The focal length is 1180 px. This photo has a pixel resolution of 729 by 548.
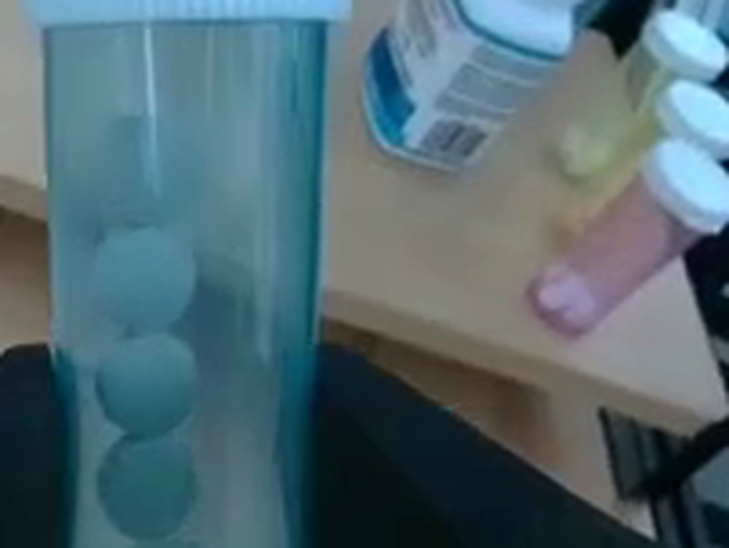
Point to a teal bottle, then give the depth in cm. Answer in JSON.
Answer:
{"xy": [179, 321], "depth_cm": 8.9}

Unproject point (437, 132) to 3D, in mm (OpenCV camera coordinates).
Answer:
(21, -45, 386)

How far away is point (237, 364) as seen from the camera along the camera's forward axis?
91 mm

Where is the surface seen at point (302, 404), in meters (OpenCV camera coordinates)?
(-0.005, 0.011, 0.099)

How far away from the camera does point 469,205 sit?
0.397 metres

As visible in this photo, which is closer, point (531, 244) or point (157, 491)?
point (157, 491)

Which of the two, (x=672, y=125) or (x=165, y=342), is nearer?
(x=165, y=342)

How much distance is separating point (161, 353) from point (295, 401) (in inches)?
0.50

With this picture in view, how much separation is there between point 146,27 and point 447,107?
0.984 ft

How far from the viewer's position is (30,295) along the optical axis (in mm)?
337

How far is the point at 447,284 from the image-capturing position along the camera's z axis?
366 millimetres

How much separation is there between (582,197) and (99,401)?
0.344 meters

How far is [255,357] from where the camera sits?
0.301 ft

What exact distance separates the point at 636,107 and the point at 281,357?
34.6 cm

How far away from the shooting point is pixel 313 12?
8.7 centimetres

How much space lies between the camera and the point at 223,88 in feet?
0.280

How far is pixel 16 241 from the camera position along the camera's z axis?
0.347 meters
